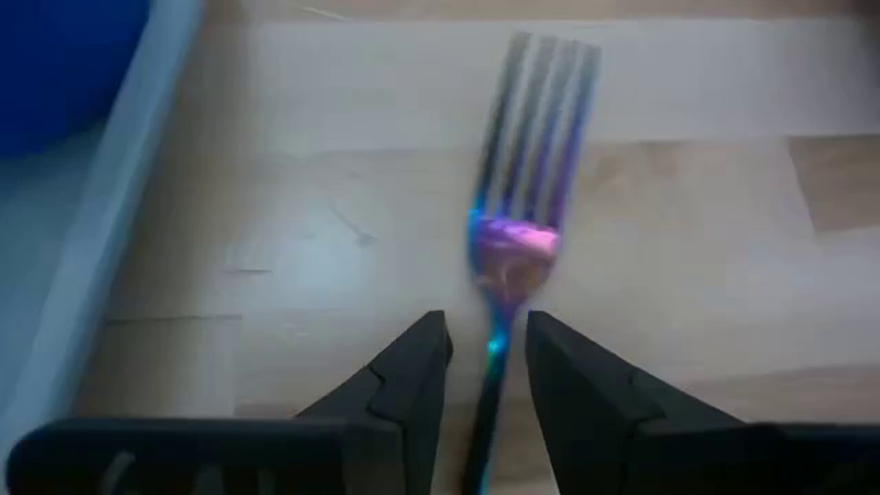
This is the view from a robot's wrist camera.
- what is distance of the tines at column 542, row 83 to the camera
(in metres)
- 0.129 metres.
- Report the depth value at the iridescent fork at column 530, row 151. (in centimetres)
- 12.3 centimetres.
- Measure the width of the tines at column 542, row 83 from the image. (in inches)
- 1.0 inches.
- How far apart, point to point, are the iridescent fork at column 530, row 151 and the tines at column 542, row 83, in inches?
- 0.9 inches.
